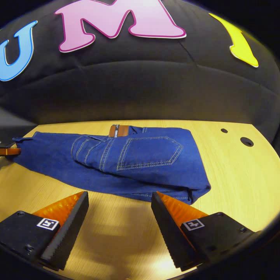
I'd like the distance from the camera to the jeans located at column 118, row 163. Use mm. Digits only.

242

Say how much deeper the point at column 103, row 108 sits than the point at column 218, row 176. Use mm. Digits only.

180

Which one is closer up, the point at column 178, row 229 or the point at column 45, row 125?

point at column 178, row 229

depth of the point at column 90, row 69
Use mm. Digits only.

290

At what distance from the camera does the point at column 159, row 117 appear in mm? Digits only.

417

I'd like to know the distance between the point at column 178, row 229 and the jeans located at column 118, row 163. Use mm. Digits only.

191

How distant is the point at column 90, row 69 from the point at column 45, row 125 in mm? Digits only.

404

